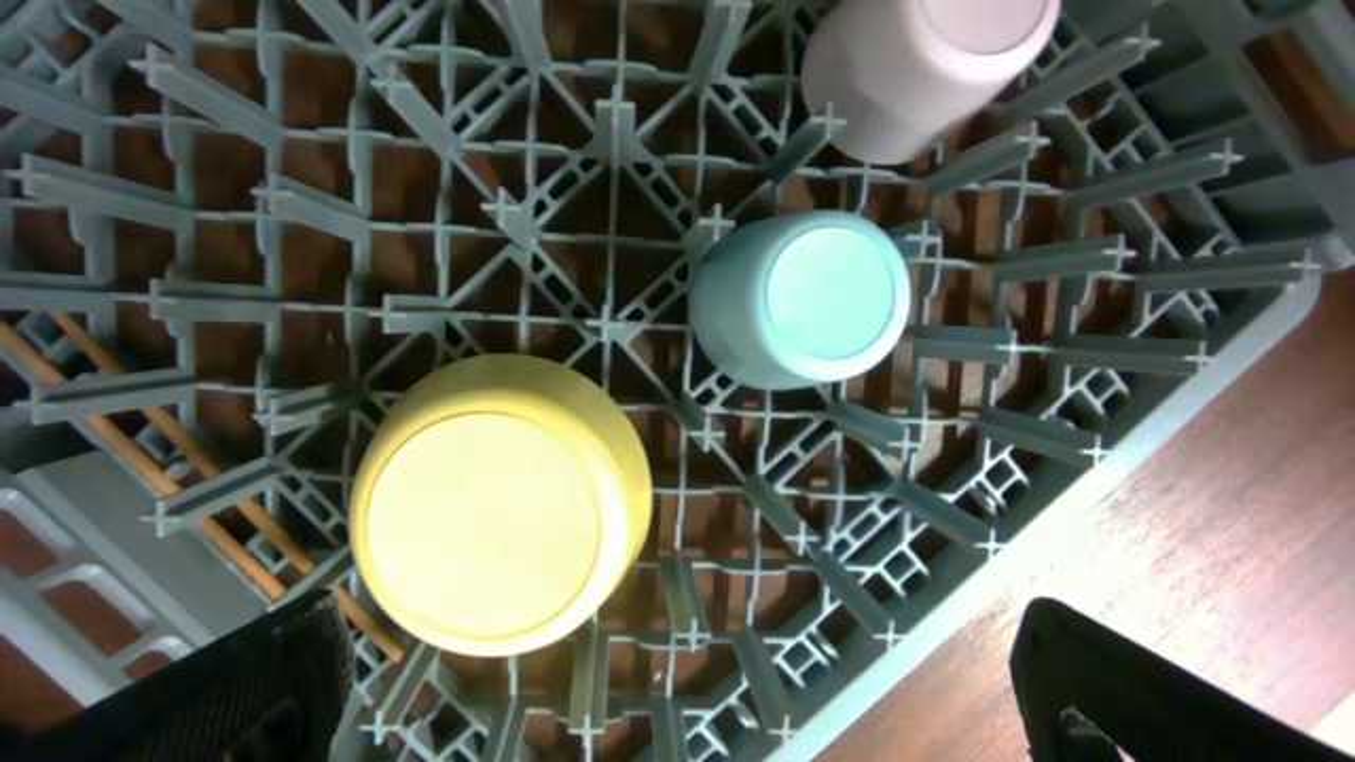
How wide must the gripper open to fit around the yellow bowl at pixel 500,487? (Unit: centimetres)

Around 10.1 centimetres, I'd say.

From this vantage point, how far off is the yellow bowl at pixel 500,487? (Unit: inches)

9.4 inches or so.

